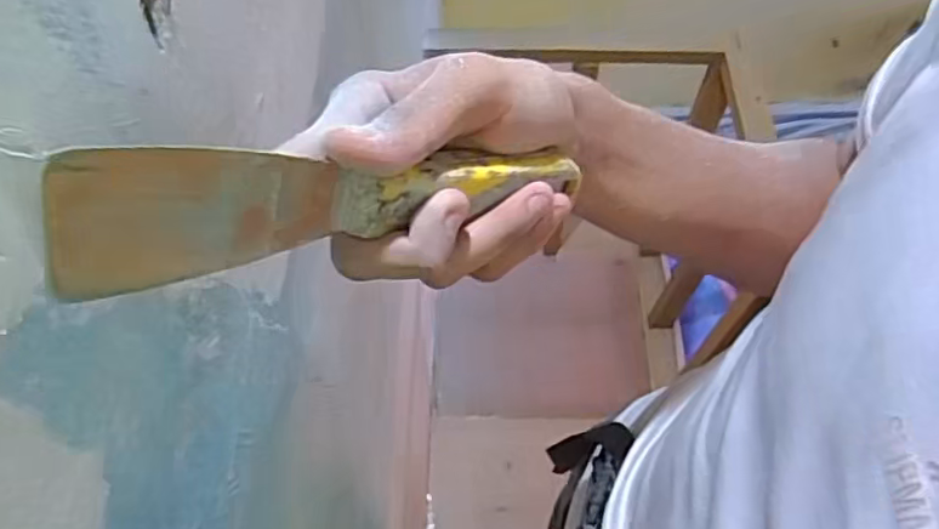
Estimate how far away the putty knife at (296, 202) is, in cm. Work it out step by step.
Edge pixels: (42, 208), (579, 185)
Real size across the view ≈ 17.3 cm
Size in pixels = √((579 − 42)² + (208 − 185)²) = 537 px
Focal length ≈ 710 px
Distance = focal length × real size / size in pixels = 710 × 17.3 / 537 = 22.9 cm
